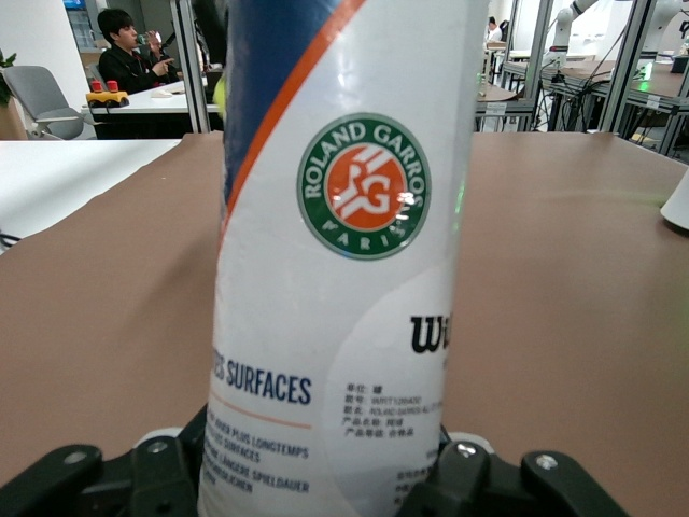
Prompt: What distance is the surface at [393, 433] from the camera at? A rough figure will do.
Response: 0.09 metres

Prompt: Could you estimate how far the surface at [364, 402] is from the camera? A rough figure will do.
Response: 0.09 metres

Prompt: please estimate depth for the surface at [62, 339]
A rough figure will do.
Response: 0.41 metres

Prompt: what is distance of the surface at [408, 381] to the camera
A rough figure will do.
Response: 0.09 metres

